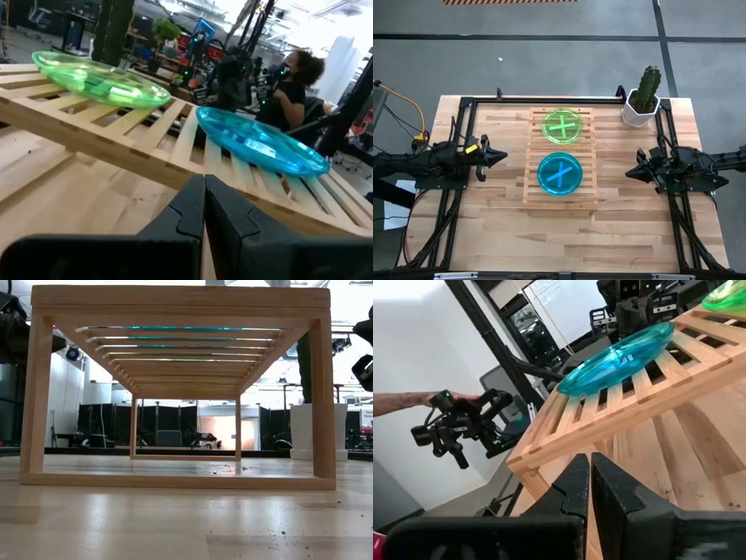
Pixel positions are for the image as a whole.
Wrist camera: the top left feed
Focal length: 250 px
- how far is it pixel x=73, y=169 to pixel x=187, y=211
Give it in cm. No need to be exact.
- 41 centimetres.
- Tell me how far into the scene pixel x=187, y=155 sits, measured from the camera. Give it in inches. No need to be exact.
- 8 inches.
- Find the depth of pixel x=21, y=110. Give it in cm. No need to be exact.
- 18 centimetres.
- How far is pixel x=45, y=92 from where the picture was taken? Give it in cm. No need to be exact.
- 22 centimetres.
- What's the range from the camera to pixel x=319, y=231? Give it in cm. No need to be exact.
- 18 centimetres.
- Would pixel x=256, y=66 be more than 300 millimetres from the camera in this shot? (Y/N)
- Y.
